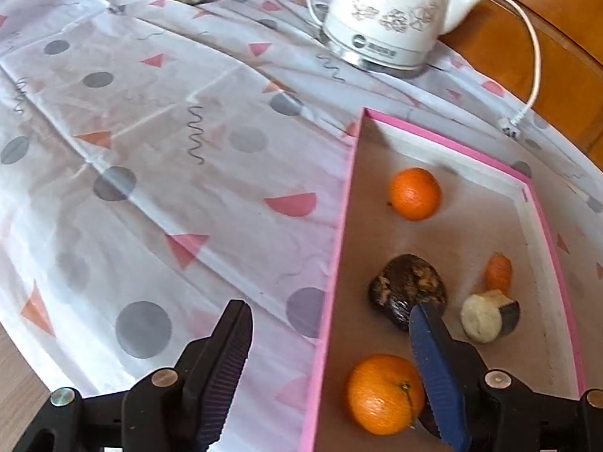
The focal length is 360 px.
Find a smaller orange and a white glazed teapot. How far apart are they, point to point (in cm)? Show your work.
Smaller orange: pixel (415, 192), depth ≈ 24.7 cm
White glazed teapot: pixel (392, 3), depth ≈ 36.2 cm
Difference across the image ≈ 22.7 cm
Depth difference = 36.2 - 24.7 = 11.5 cm
Distance = √(difference across the image² + depth difference²) = √(22.7² + 11.5²) = 25.4 cm
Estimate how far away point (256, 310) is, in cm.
18.8
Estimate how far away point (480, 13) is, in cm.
45.0
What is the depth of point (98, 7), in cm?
35.2
